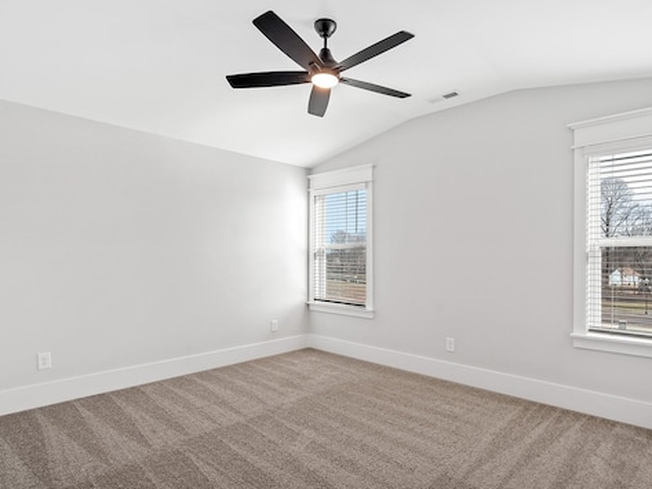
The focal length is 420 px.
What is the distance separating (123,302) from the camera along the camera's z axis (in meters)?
3.85

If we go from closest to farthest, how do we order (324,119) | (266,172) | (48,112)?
(48,112), (324,119), (266,172)

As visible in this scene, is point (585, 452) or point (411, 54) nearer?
point (585, 452)

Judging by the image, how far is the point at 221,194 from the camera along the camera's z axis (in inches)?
179

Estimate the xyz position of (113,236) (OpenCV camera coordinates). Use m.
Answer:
(-1.88, -0.07, 3.80)

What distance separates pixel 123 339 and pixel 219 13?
112 inches

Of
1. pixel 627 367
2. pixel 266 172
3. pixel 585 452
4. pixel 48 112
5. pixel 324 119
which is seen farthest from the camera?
pixel 266 172

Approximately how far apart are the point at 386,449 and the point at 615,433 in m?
1.62

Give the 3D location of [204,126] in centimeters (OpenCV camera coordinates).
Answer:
(-113, -110, 401)

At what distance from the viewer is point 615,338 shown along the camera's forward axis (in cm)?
300

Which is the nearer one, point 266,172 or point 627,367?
point 627,367

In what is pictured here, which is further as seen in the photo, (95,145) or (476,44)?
(95,145)

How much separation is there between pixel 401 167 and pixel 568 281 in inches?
77.8

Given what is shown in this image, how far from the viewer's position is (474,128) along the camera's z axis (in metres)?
3.85

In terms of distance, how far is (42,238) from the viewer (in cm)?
342

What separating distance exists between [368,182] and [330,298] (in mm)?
1535

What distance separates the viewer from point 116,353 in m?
3.79

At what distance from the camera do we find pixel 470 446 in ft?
8.54

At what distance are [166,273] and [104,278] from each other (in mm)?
549

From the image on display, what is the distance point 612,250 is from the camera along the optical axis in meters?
3.10

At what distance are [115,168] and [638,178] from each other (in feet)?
13.9

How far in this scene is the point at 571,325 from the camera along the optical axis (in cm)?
323

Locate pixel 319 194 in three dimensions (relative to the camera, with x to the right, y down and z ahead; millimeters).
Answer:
(-80, -624, 5358)
